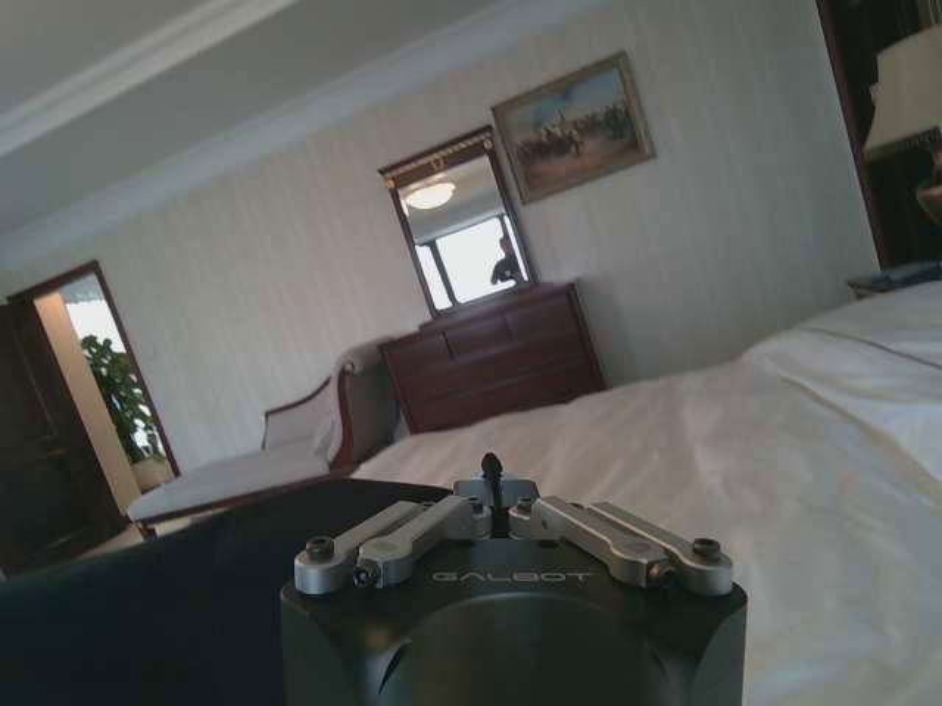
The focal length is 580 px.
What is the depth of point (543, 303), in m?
3.090
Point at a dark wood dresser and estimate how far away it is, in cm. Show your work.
Location: (515, 353)
Edge pixels: (396, 392), (587, 332)
Span in the image = √((587 − 396)² + (392 − 332)²) = 200 px
Actual span ≈ 114.7 cm
Depth = focal length × actual span / span in the image = 580 × 114.7 / 200 = 332.6 cm
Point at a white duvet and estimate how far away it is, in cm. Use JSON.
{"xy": [797, 452], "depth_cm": 83.7}
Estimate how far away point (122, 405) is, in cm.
539.3
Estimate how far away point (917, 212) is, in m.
2.851
